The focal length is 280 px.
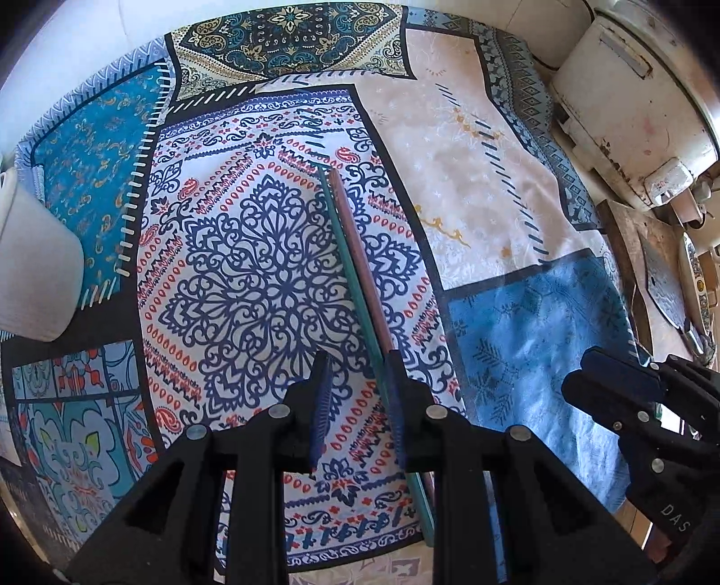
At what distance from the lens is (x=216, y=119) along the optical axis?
0.16 meters

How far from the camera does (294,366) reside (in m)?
0.13

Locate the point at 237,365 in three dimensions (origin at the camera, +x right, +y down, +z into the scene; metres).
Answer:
(-0.059, 0.037, 0.121)

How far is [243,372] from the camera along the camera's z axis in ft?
0.40

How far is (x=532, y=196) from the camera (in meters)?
0.19

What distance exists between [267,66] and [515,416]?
13.67 inches

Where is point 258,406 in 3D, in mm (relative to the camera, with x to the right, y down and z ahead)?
(-49, 56, 117)

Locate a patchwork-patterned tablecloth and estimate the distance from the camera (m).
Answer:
(252,252), 0.138 m

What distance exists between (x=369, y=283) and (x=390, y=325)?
23mm

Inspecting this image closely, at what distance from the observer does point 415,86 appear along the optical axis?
0.21 metres

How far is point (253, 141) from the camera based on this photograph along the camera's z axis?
160 mm

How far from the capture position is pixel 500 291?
15.5cm

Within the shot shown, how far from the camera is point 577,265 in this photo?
170 mm

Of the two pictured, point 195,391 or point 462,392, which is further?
point 462,392

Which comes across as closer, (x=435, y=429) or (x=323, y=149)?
(x=435, y=429)

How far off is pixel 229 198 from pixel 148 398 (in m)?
0.12

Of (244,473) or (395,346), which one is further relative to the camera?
(395,346)

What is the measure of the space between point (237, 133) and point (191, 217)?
0.241ft
